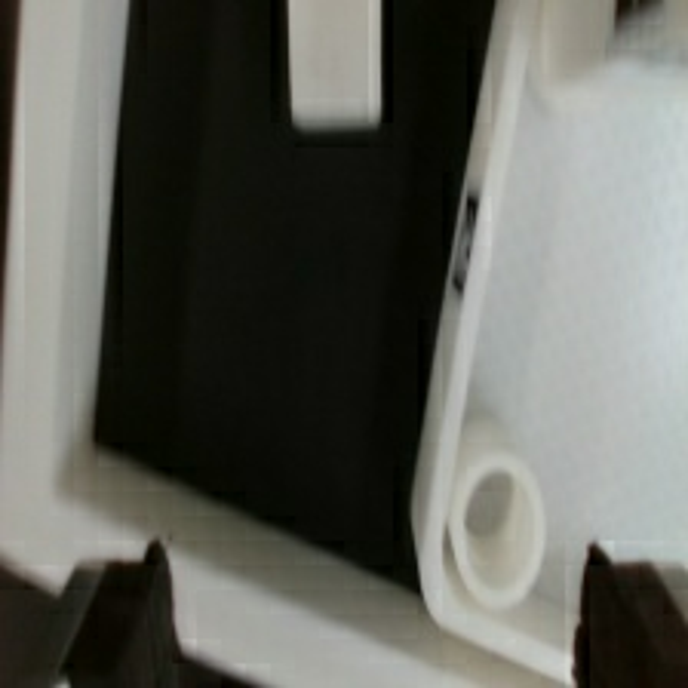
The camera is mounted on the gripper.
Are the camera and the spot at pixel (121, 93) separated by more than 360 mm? no
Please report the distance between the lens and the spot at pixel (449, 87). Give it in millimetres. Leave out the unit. 188
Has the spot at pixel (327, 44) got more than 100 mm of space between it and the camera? yes
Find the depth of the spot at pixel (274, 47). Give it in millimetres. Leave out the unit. 188
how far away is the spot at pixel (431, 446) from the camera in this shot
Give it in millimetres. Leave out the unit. 187
